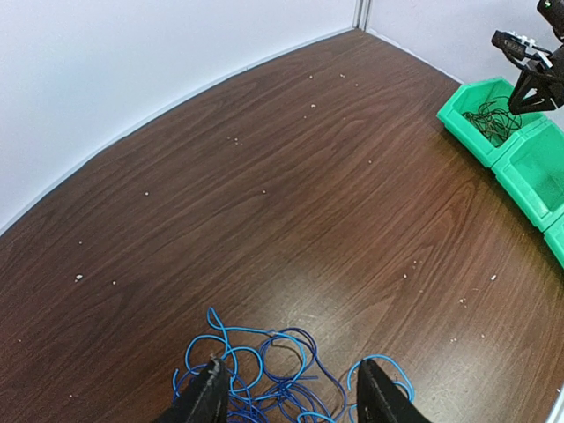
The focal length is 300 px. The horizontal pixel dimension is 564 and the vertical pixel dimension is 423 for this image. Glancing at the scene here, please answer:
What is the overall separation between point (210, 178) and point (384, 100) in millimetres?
315

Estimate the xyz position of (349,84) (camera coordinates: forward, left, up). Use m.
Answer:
(0.480, -0.106, 0.240)

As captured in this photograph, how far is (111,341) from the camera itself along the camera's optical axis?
0.261 metres

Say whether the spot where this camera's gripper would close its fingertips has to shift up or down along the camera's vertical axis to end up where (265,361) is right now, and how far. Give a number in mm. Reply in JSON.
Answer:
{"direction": "down", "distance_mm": 82}

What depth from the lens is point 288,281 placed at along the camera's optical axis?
0.991 ft

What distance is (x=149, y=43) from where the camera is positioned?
0.360 metres

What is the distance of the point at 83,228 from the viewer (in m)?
0.328

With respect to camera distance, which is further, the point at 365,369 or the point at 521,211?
the point at 521,211

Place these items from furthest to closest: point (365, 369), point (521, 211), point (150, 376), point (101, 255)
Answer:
point (521, 211)
point (101, 255)
point (150, 376)
point (365, 369)

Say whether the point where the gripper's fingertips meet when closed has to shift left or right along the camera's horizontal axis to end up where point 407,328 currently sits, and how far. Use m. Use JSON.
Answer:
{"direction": "right", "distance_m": 0.121}

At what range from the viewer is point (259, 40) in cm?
50.2

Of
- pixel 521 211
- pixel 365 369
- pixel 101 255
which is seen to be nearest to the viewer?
pixel 365 369

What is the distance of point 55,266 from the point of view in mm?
299

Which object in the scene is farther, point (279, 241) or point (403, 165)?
point (403, 165)

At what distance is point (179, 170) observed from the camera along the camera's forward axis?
37.4 centimetres

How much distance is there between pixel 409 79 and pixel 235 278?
485 mm

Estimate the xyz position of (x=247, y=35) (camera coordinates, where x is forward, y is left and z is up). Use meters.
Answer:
(0.475, 0.079, 0.343)

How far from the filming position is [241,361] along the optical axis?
0.260 m

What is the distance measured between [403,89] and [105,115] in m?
0.514

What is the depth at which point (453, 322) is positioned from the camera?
10.92 inches

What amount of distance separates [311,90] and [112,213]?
0.363 m

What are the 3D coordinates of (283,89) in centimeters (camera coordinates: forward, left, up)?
(46.5, 1.1, 22.0)

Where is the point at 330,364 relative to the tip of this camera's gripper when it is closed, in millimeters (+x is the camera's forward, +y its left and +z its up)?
(167, -38, -85)

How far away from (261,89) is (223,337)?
38.8cm

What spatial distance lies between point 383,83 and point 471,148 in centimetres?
20.5

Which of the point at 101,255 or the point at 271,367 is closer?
the point at 271,367

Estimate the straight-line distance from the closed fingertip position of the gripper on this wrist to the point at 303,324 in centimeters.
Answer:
19.3
